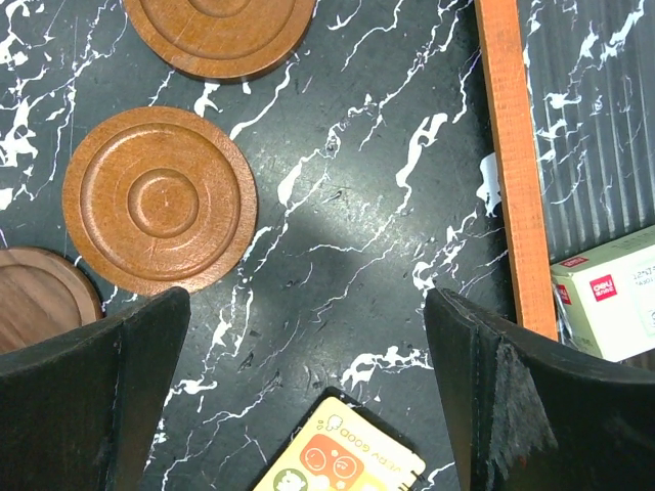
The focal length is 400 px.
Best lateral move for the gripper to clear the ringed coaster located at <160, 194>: right.
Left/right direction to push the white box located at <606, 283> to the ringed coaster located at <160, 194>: left.
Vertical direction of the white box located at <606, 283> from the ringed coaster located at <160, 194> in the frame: down
